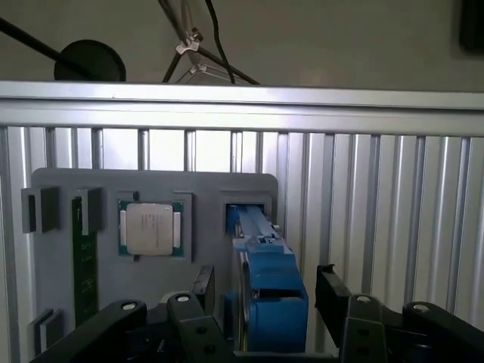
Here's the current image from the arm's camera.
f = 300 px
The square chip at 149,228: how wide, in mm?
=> The span of the square chip at 149,228 from edge to edge is 51 millimeters.
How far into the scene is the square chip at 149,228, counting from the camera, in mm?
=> The distance between the lens and the square chip at 149,228 is 242 millimeters.
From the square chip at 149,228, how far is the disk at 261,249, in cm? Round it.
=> The Euclidean distance from the square chip at 149,228 to the disk at 261,249 measures 14 centimeters.
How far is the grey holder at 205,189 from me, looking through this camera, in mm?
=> From the viewpoint of this photo, the grey holder at 205,189 is 251 millimeters away.
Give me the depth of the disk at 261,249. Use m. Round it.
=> The distance between the lens and the disk at 261,249 is 0.14 meters.
